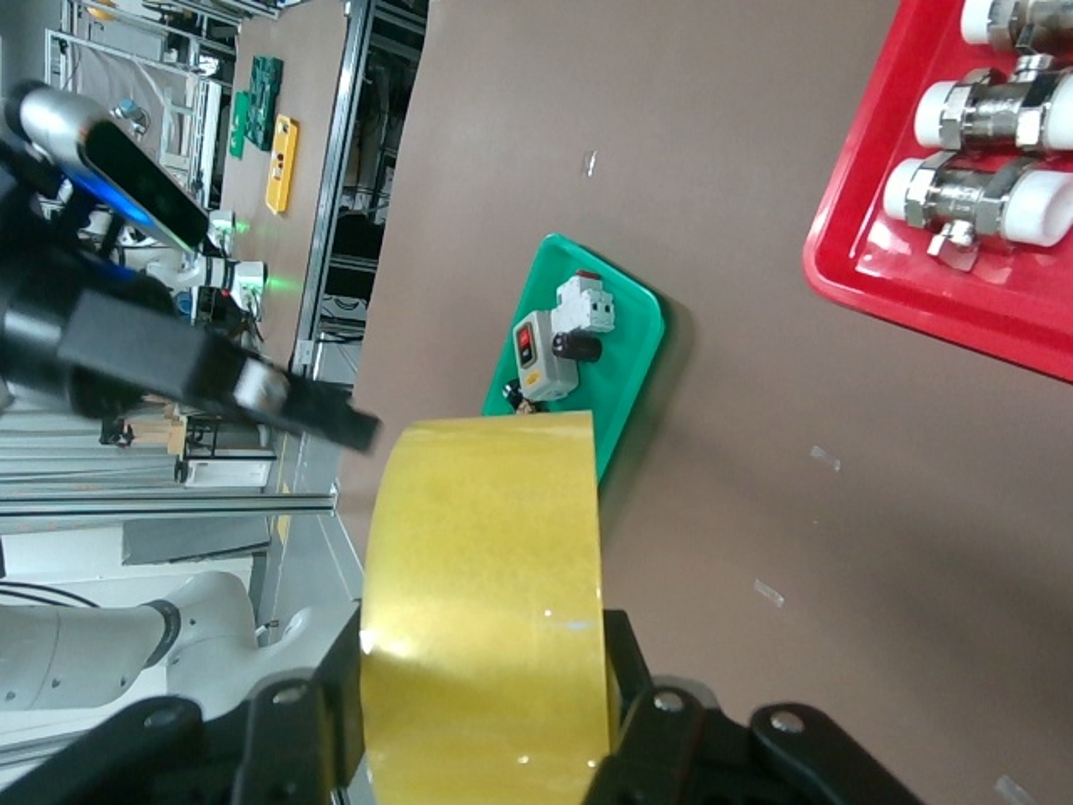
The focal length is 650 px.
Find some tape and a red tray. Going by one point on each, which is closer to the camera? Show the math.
Tape: pixel (482, 611), depth ≈ 12.4 cm
Red tray: pixel (1008, 311), depth ≈ 41.0 cm
Depths: 12.4 < 41.0
Closer: tape
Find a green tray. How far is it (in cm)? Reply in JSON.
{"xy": [612, 381], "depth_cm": 73.1}
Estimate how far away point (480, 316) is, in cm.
101.0
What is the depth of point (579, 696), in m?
0.121
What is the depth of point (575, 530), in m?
0.130
